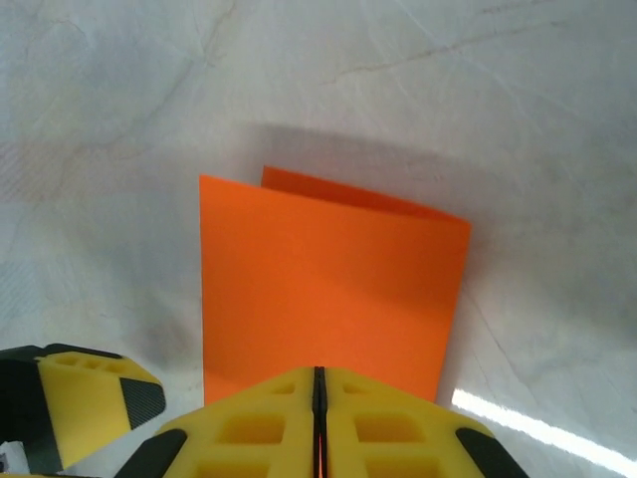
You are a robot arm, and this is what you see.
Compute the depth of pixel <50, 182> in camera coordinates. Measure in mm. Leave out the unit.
308
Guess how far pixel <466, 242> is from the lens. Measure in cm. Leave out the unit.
10.9
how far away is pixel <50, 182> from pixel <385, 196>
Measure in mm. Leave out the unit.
296
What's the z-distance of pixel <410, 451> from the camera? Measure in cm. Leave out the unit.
5.8
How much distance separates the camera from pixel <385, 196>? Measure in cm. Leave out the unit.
12.8
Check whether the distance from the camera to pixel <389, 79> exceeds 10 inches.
nope
